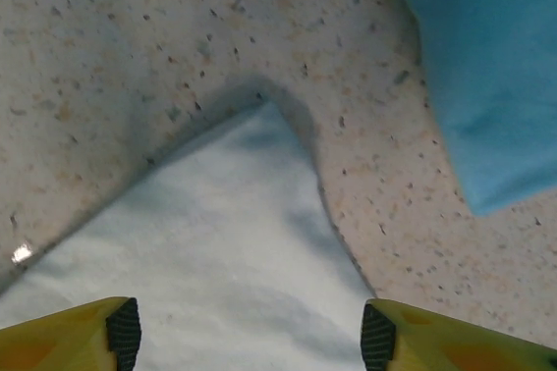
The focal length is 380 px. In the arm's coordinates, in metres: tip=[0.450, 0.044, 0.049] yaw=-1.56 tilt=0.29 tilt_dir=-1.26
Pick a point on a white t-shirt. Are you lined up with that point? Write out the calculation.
White t-shirt: at (233, 267)
Spot straight below the gripper: (218, 242)
Gap right in the picture: about 0.005 m
Gap up in the picture: about -0.011 m
Picture right, in the arm's axes = (cos(yaw), sin(yaw)) = (cos(-1.56), sin(-1.56)) = (0.011, -1.000)
Picture up, in the arm's axes = (-sin(yaw), cos(yaw)) = (1.000, 0.011)
Move = gap right * picture right + gap up * picture up = 0.005 * (0.011, -1.000) + (-0.011) * (1.000, 0.011) = (-0.011, -0.005) m
New position = tip + move = (0.450, 0.044) + (-0.011, -0.005) = (0.439, 0.039) m
Distance to move = sqrt((-0.011)^2 + (-0.005)^2) = 0.012 m
Lined up (within 0.02 m)? 0.012 < 0.02, so yes
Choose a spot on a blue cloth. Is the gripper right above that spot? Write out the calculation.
Blue cloth: at (488, 60)
Spot straight below the gripper: (218, 242)
Gap right in the picture: about 0.075 m
Gap up in the picture: about 0.057 m
Picture right, in the arm's axes = (cos(yaw), sin(yaw)) = (cos(-1.56), sin(-1.56)) = (0.011, -1.000)
Picture up, in the arm's axes = (-sin(yaw), cos(yaw)) = (1.000, 0.011)
Move = gap right * picture right + gap up * picture up = 0.075 * (0.011, -1.000) + 0.057 * (1.000, 0.011) = (0.058, -0.074) m
New position = tip + move = (0.450, 0.044) + (0.058, -0.074) = (0.508, -0.030) m
Distance to move = sqrt(0.058^2 + (-0.074)^2) = 0.094 m
Lined up (within 0.02 m)? 0.094 >= 0.02, so no
